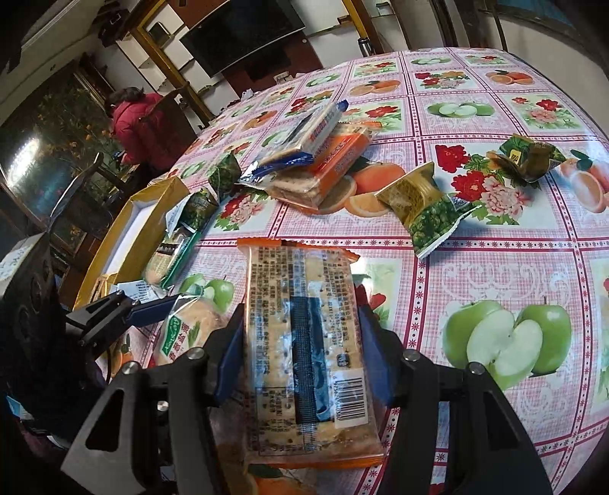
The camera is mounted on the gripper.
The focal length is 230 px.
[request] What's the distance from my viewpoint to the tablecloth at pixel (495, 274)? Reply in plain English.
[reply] The tablecloth at pixel (495, 274) appears at a camera distance of 10.1 cm.
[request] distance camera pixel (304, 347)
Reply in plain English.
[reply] The scene depth at pixel (304, 347) is 9.3 cm.
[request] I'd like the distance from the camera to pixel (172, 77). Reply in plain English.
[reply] From the lens, pixel (172, 77) is about 197.2 cm away.
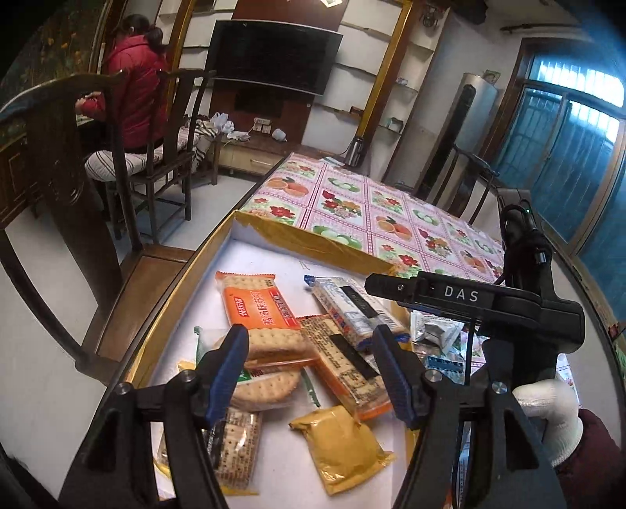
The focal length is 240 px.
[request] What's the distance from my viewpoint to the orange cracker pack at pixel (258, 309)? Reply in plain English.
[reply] The orange cracker pack at pixel (258, 309) appears at a camera distance of 20.2 cm.
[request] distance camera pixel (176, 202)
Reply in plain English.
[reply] The scene depth at pixel (176, 202) is 143.8 cm.
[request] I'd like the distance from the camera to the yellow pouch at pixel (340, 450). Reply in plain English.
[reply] From the lens, the yellow pouch at pixel (340, 450) is about 14.0 cm away.
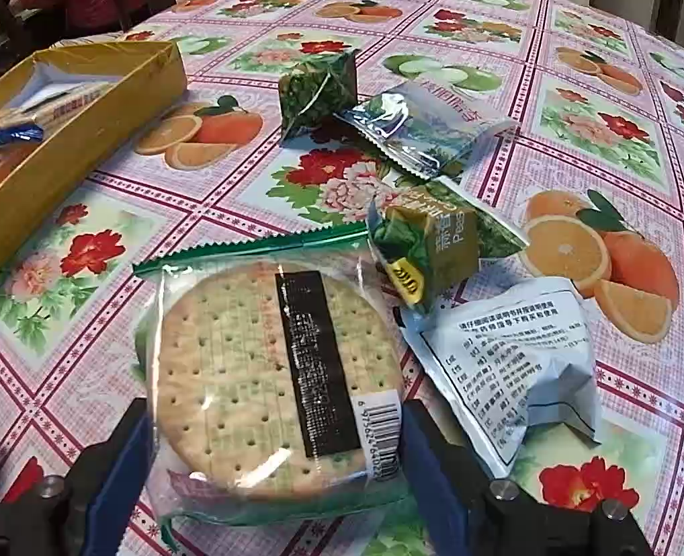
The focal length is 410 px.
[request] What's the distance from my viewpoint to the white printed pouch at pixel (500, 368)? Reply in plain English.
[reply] The white printed pouch at pixel (500, 368) appears at a camera distance of 11.7 cm.
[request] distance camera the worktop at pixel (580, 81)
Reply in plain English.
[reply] The scene depth at the worktop at pixel (580, 81) is 26.5 cm.
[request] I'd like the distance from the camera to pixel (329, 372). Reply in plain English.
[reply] From the lens, pixel (329, 372) is about 10.7 cm away.
